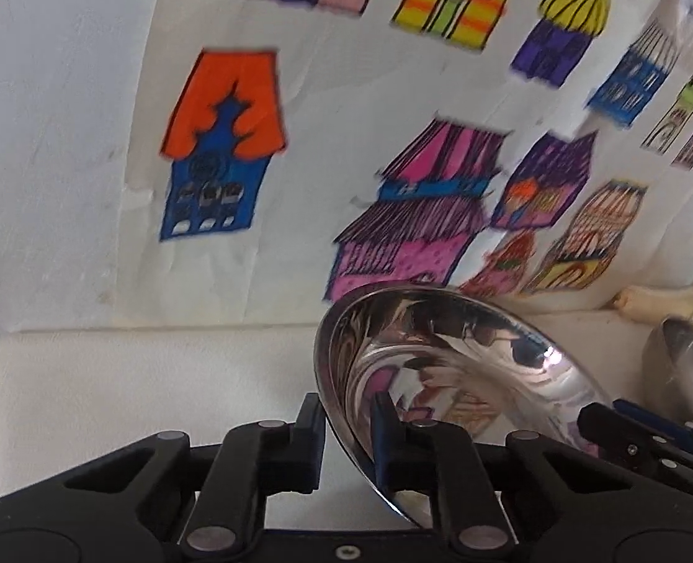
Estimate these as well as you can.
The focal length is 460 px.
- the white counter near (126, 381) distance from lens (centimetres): 18.0
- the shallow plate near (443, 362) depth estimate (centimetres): 19.1
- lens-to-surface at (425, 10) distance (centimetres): 13.7
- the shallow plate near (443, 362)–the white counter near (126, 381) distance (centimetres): 13.5
